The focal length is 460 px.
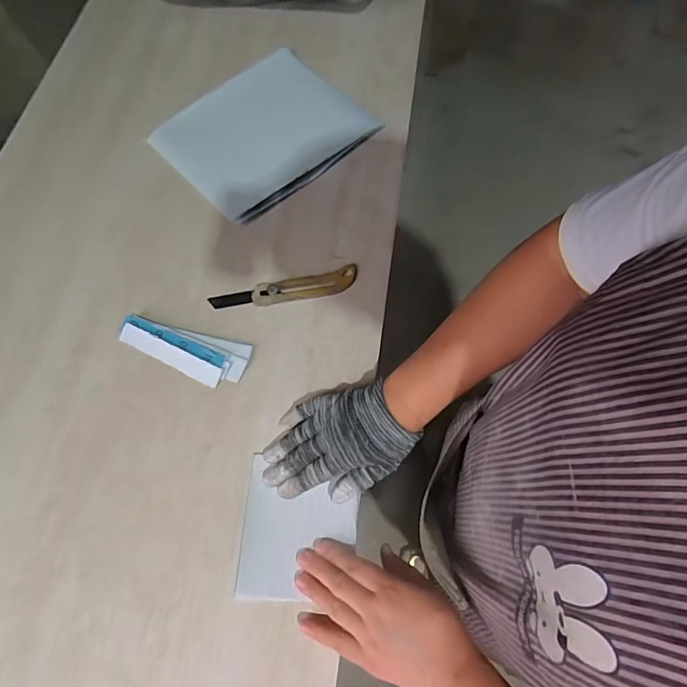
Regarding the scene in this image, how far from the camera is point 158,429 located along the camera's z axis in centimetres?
51.3

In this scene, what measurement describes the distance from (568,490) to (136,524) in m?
0.41

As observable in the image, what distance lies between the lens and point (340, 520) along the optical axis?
0.48 m

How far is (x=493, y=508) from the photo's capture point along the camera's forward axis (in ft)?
1.23

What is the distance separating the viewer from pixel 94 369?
1.772 feet

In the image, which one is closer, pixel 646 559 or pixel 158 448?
pixel 646 559

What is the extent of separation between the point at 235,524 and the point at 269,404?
0.13 metres

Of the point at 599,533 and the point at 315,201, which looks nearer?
the point at 599,533

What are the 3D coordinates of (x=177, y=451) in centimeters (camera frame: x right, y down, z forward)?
(-18.1, 11.7, 50.5)

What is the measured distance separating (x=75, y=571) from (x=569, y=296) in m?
0.55

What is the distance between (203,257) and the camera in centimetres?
59.8

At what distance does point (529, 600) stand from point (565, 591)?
53 mm

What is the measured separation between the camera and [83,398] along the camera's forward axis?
526mm

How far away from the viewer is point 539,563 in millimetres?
294

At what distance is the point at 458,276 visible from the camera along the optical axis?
1720 millimetres

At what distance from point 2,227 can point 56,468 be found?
12.19 inches

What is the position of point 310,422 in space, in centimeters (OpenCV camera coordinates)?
(-3.5, 8.4, 48.8)

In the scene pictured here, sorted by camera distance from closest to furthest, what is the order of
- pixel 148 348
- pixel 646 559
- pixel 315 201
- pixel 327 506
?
1. pixel 646 559
2. pixel 327 506
3. pixel 148 348
4. pixel 315 201

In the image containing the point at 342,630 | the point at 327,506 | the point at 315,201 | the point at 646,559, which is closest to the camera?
the point at 646,559

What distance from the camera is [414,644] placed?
1.309 feet

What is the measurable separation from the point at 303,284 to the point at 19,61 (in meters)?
1.56

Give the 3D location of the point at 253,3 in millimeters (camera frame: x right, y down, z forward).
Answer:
(-146, -554, 754)

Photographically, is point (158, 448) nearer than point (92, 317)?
Yes
